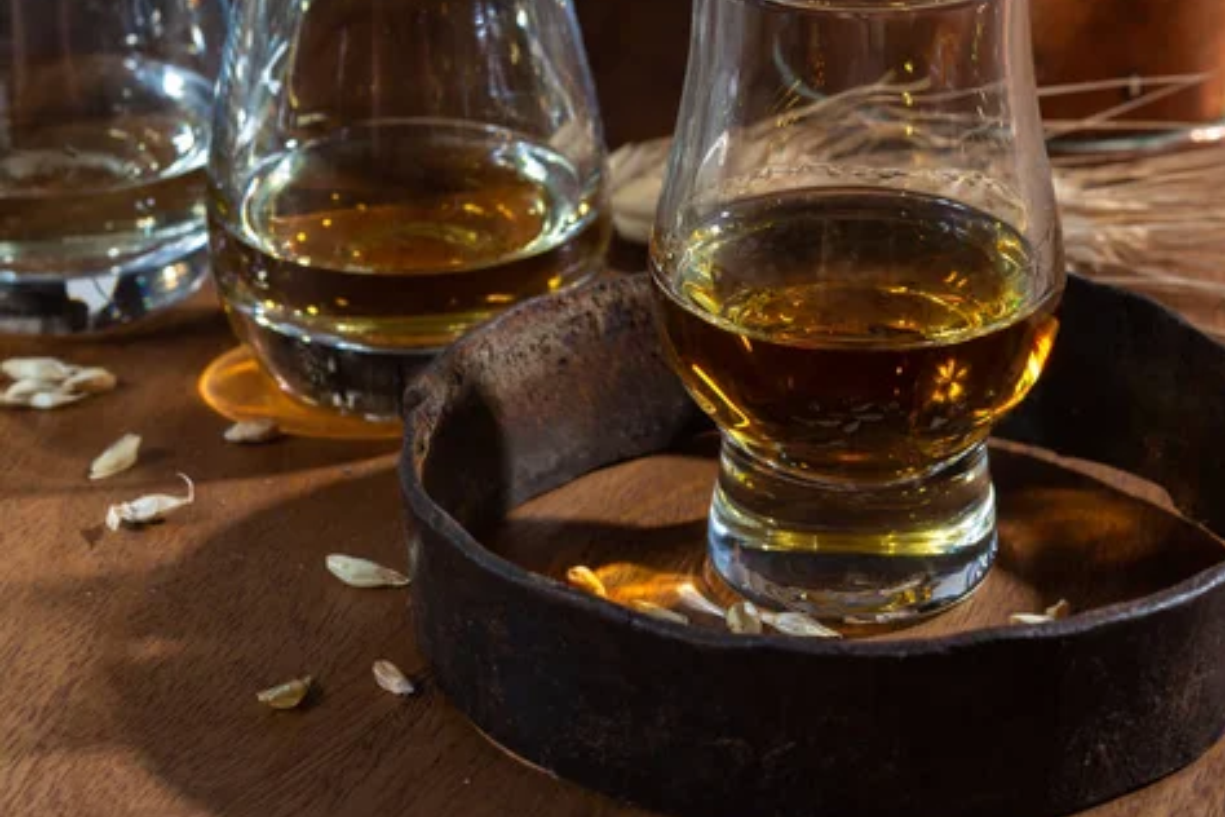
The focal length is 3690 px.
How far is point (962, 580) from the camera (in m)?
0.602
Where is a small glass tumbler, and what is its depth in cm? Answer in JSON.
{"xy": [859, 246], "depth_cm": 59.5}
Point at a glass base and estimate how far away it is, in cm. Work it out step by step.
Location: (854, 539)
Edges: (709, 536), (993, 541)
Span in pixels = √((993 − 709)² + (541 − 536)²) = 284 px
Physical span ≈ 4.6 cm
Depth = focal length × physical span ÷ span in pixels = 3690 × 4.6 ÷ 284 = 59.8 cm
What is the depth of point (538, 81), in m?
0.654
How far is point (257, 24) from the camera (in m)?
0.640
